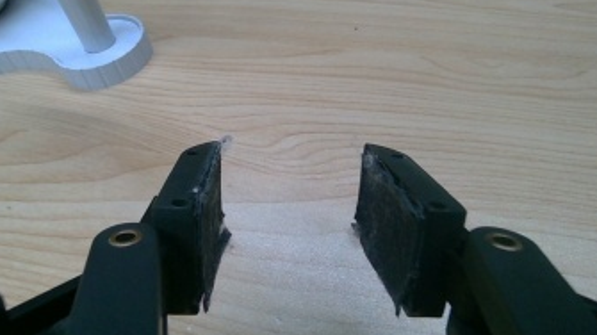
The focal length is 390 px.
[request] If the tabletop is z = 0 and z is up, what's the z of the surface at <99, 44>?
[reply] Its height is 0.7 in.
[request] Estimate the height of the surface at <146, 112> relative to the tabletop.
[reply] It's 0.0 in up.
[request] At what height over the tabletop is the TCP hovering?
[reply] The tips are 2.0 in up.
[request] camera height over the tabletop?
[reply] It's 5.6 in up.
